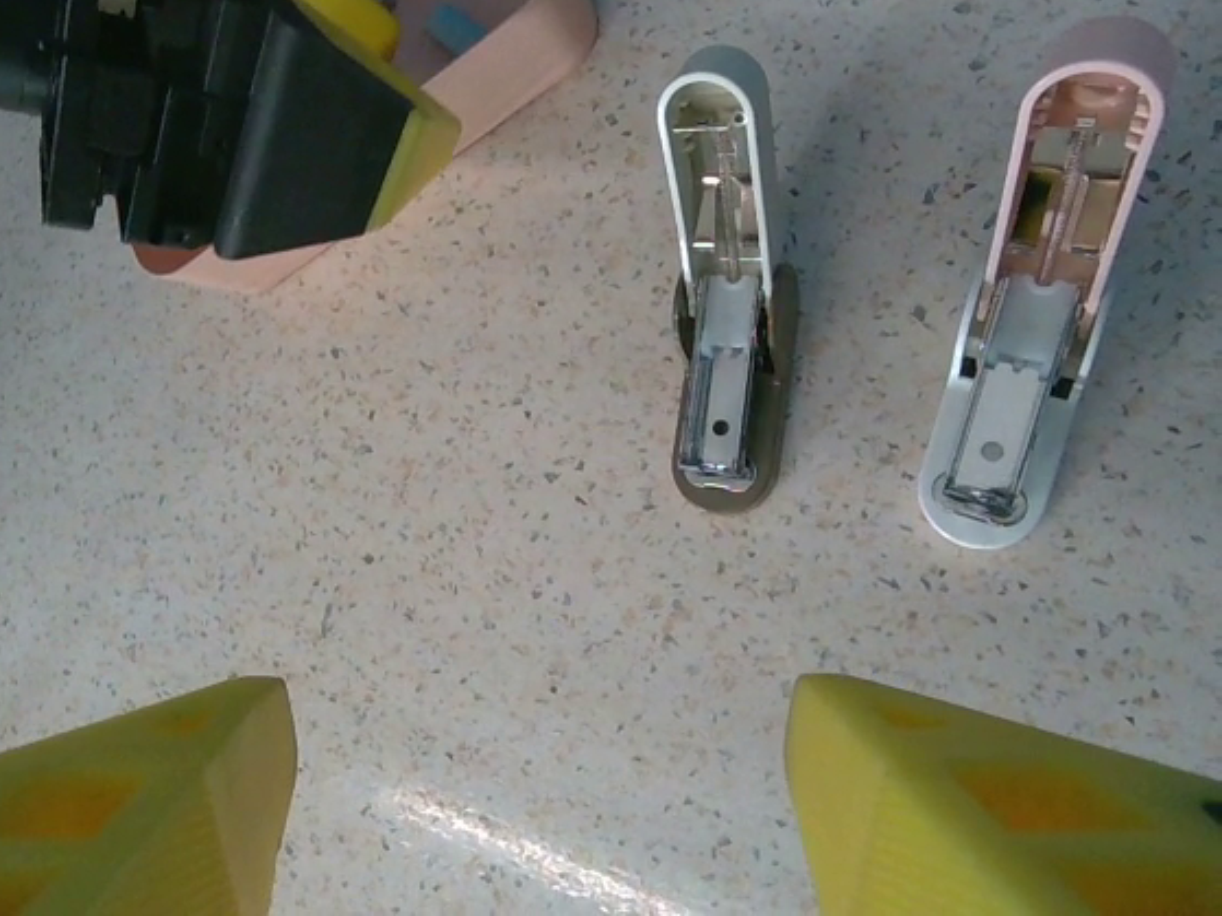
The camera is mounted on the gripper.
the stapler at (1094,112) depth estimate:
0.150 meters
